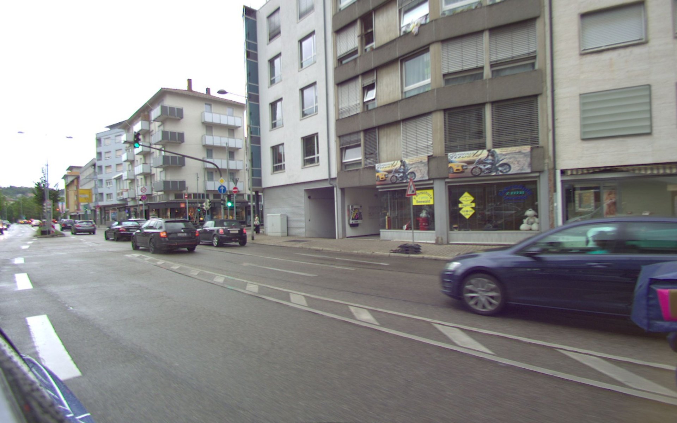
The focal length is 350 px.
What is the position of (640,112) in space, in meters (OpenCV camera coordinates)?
(10.89, -3.38, 12.48)

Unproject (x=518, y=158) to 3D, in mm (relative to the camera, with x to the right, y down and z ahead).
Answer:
(7144, -1932, 13547)

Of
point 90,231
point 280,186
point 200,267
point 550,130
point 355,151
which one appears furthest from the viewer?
point 90,231

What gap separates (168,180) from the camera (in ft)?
137

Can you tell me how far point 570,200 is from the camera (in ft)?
45.6

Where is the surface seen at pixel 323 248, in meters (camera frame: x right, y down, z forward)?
(-0.43, 1.70, 15.99)

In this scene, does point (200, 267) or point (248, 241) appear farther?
point (248, 241)

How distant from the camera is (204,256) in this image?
13.9 meters

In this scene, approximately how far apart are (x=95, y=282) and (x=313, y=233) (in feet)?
50.3

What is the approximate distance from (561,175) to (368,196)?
34.2ft

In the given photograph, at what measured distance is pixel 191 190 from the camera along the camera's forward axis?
4333 cm

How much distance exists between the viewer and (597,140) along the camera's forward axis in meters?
12.5

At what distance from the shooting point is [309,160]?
78.4ft

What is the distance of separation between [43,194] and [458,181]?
151 ft

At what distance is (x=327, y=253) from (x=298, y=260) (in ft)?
8.54

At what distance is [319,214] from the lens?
76.3 ft

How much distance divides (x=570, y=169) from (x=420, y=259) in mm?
6433

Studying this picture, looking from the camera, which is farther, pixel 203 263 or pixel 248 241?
pixel 248 241

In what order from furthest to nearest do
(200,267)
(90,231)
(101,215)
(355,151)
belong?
(101,215) > (90,231) > (355,151) > (200,267)

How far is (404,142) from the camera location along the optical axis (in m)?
16.4

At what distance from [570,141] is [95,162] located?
8447cm

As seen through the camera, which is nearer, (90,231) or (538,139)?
(538,139)

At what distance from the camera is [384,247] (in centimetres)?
1494
